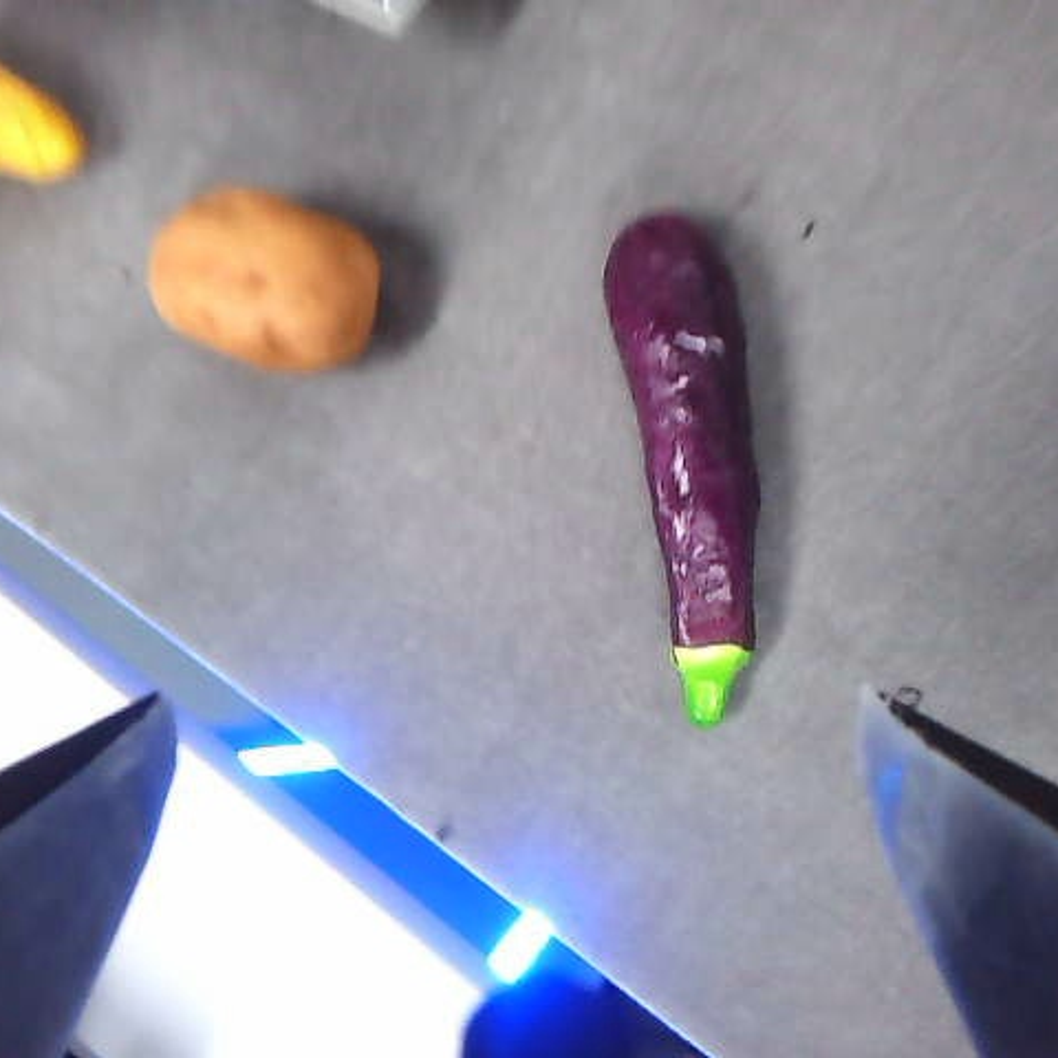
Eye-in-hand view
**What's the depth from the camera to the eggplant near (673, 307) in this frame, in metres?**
0.316 m

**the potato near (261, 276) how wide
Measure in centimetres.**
5.7 cm

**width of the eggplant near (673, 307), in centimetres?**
3.4 cm

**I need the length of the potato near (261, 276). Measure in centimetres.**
8.4 cm

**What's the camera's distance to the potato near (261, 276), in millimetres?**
340 mm

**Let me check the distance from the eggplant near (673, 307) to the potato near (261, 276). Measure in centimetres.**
14.0 cm

